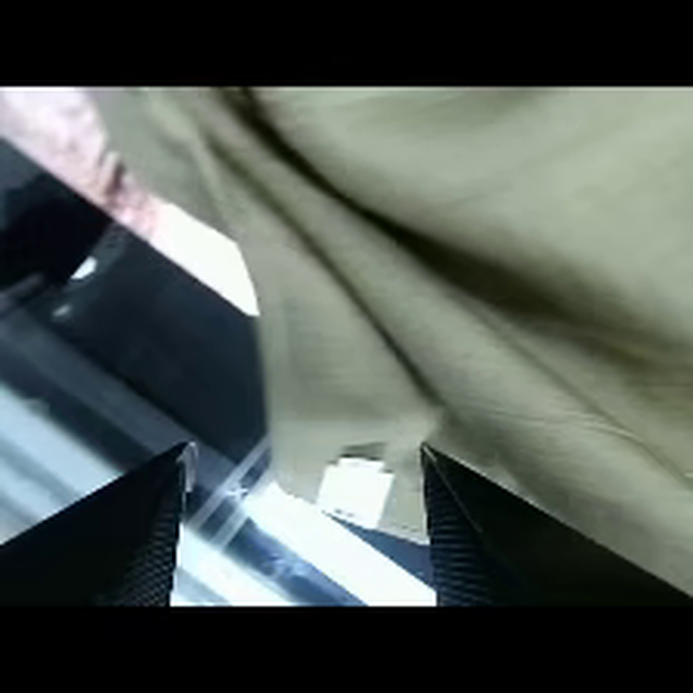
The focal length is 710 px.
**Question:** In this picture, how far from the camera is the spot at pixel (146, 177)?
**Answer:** 0.189 meters.

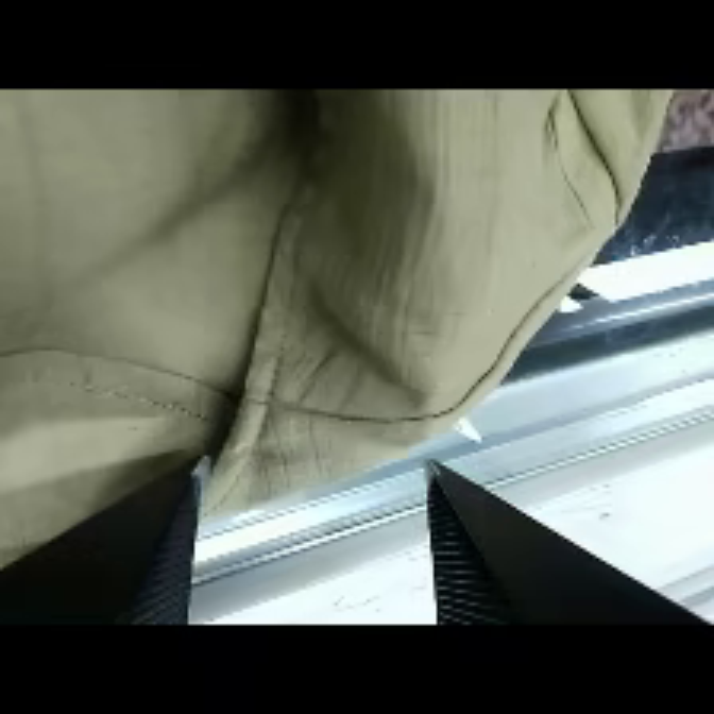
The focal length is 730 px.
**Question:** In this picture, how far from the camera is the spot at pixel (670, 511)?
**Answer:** 0.275 meters.

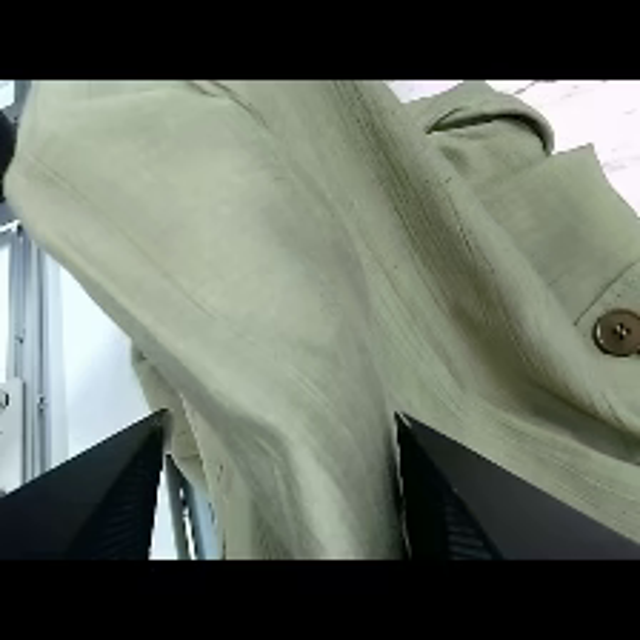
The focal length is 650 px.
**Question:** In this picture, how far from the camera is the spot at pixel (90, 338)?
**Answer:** 0.460 meters.

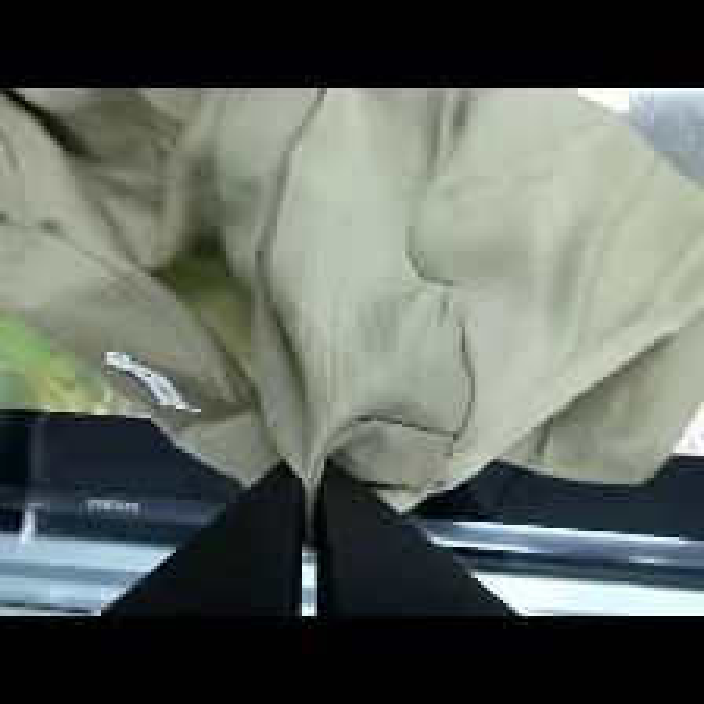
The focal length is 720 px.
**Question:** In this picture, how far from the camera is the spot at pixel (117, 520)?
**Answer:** 0.394 meters.

